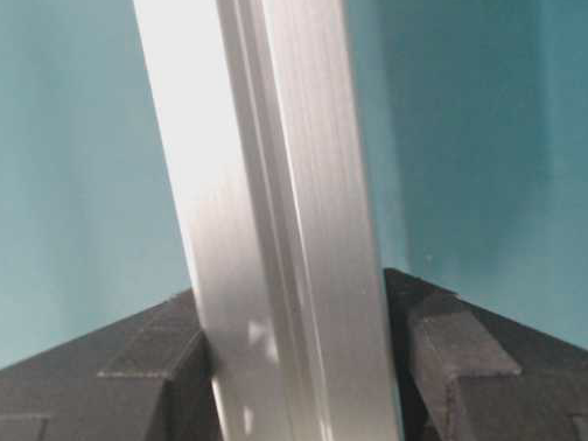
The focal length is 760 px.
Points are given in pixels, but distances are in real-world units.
[INFO] direct distance point (265, 16)–point (375, 392): 5.9 centimetres.
[INFO] point (291, 429) range from camera: 12.0 centimetres.
[INFO] rail in frame: Yes.
